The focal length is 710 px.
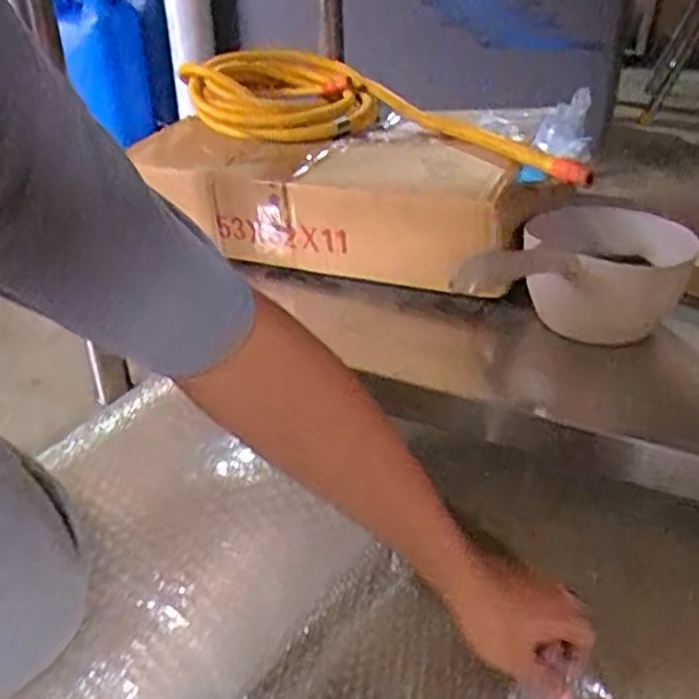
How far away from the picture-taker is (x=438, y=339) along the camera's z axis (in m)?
0.793

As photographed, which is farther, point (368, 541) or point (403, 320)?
point (403, 320)

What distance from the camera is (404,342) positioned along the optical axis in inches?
32.15

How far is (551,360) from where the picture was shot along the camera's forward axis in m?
0.748

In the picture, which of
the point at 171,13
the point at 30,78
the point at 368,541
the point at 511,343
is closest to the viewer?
the point at 30,78

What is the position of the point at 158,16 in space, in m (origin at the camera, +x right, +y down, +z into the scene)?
(-0.491, -0.855, 1.823)

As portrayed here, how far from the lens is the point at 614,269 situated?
0.631 metres

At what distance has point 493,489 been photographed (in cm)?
66.0

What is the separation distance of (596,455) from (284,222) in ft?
1.427

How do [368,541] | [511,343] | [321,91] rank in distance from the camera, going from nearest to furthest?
[368,541] < [511,343] < [321,91]

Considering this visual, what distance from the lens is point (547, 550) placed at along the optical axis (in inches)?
25.57

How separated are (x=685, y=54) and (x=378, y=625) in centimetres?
196.8

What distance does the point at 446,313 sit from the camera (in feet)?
2.541

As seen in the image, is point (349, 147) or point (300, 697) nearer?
point (300, 697)

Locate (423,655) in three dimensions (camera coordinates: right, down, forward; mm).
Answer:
(60, 247, 573)

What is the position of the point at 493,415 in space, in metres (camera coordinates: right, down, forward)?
(0.129, 0.059, 0.634)

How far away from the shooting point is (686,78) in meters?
2.150

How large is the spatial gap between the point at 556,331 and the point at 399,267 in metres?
0.179

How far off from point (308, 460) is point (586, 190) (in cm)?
41.0

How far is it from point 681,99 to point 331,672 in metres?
2.055

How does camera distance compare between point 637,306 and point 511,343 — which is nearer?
point 637,306

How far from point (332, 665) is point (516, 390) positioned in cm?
36.7

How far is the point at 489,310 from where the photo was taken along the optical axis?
74.4 centimetres
